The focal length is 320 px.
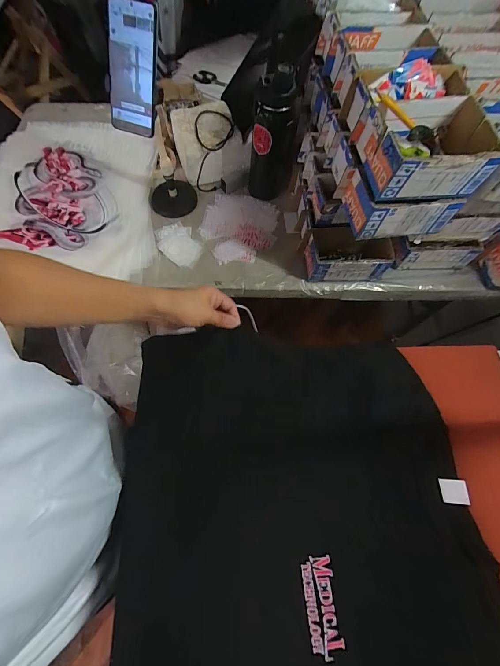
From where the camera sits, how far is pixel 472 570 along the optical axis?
0.402 meters

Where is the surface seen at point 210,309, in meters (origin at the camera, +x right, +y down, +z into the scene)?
(-0.059, -0.036, 0.466)

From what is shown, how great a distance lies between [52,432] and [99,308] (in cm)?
16.7

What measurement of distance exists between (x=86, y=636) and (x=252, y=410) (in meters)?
1.164

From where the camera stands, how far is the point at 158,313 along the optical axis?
0.436 meters

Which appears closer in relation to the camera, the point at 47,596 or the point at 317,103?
the point at 47,596

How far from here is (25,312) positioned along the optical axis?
367 mm

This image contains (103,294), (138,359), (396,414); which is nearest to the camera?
(103,294)

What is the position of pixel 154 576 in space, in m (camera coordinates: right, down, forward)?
(-0.124, 0.309, 0.432)

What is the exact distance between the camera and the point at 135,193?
743mm

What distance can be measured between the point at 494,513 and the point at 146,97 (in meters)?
0.775

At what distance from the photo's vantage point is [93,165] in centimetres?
78.1

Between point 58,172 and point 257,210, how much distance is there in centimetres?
51.5

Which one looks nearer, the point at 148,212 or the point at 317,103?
the point at 317,103

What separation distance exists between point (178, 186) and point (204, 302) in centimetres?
44.6

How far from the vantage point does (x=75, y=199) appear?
2.361 ft

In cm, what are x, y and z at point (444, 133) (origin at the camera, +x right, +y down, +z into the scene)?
(29.3, -30.4, 47.4)

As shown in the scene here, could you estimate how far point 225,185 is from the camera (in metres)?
0.757

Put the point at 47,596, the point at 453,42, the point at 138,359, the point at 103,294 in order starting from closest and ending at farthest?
the point at 47,596 → the point at 103,294 → the point at 453,42 → the point at 138,359

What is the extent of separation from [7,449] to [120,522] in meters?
0.270

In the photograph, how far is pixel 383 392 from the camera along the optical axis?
1.467 ft

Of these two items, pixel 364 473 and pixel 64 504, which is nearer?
pixel 64 504

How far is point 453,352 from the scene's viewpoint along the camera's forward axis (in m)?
0.500
